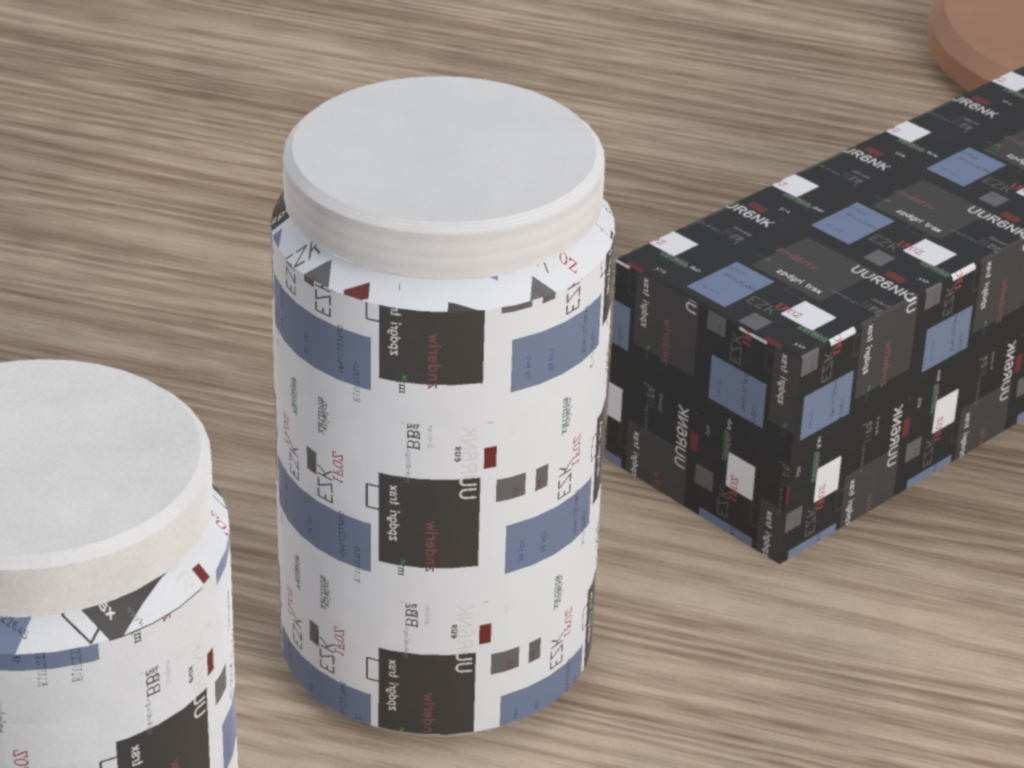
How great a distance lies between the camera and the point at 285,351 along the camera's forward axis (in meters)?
0.644

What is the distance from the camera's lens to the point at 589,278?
0.629 metres

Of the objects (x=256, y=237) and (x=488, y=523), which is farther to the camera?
(x=256, y=237)

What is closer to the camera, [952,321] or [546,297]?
[546,297]

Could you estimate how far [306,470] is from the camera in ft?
2.144

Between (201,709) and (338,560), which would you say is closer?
(201,709)

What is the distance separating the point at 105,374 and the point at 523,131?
121mm

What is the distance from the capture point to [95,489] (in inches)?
21.50

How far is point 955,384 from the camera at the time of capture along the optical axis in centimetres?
77.5

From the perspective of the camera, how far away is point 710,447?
0.753 metres

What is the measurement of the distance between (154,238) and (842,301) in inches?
10.03

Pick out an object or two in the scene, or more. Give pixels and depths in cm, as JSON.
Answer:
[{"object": "jar", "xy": [439, 401], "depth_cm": 62.5}]

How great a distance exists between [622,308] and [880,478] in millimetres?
87

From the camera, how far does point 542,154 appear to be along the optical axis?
2.074ft

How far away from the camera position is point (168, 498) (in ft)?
1.785

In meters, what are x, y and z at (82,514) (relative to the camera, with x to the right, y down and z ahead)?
(-0.084, 0.026, 0.539)

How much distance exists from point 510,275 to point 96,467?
0.369 feet

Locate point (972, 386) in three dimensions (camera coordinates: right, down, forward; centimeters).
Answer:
(13.1, 0.1, 78.3)
